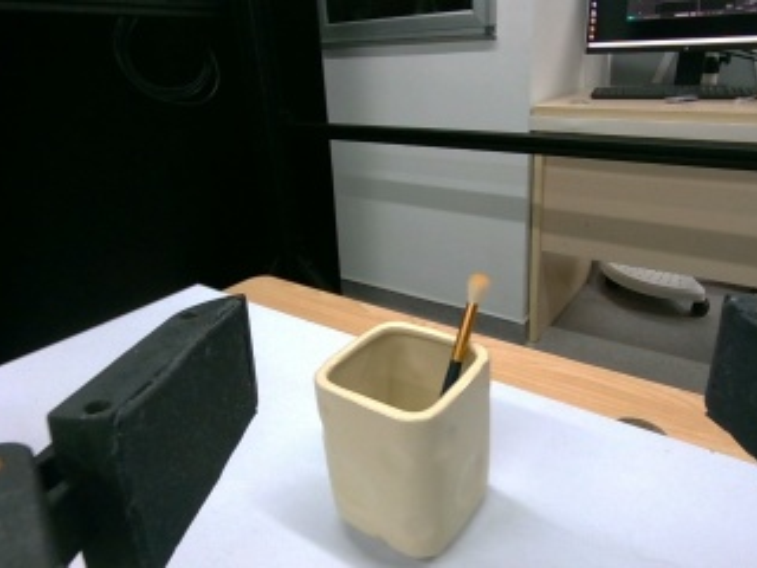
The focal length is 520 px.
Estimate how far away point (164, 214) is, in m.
1.459
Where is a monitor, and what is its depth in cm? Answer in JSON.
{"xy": [694, 29], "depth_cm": 146.0}
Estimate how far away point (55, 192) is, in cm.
123.1
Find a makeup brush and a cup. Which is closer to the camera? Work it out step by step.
Makeup brush: pixel (476, 289), depth ≈ 31.1 cm
Cup: pixel (405, 431), depth ≈ 24.7 cm
Comparison: 24.7 < 31.1
Closer to the camera: cup
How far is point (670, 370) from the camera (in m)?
1.512
